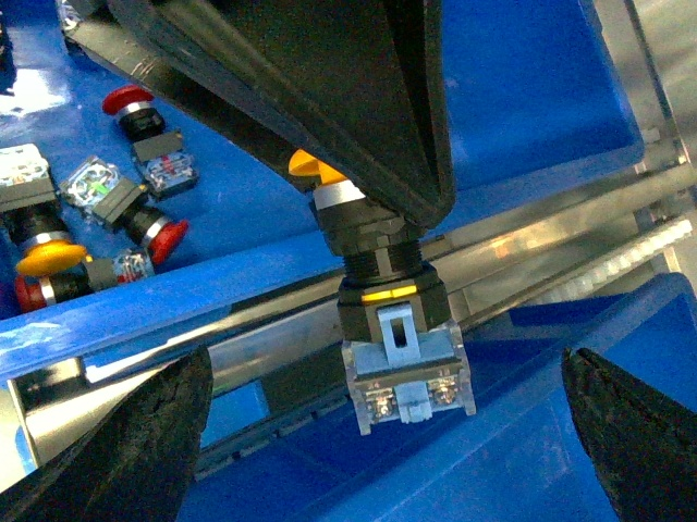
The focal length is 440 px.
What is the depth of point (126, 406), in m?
0.077
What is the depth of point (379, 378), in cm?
10.4
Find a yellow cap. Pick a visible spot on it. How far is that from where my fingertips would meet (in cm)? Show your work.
Where the fingertips would meet: at (382, 363), depth ≈ 10.0 cm
Yellow cap: at (49, 258), depth ≈ 24.9 cm
Forward = object depth - fingertip depth = 24.9 - 10.0 = 14.9 cm
Right of the fingertips ≈ -18.2 cm
Down from the fingertips ≈ -2.7 cm
Straight-line distance = √(forward² + right² + down²) = √(14.9² + (-18.2)² + (-2.7)²) = 23.7 cm
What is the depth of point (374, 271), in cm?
10.2
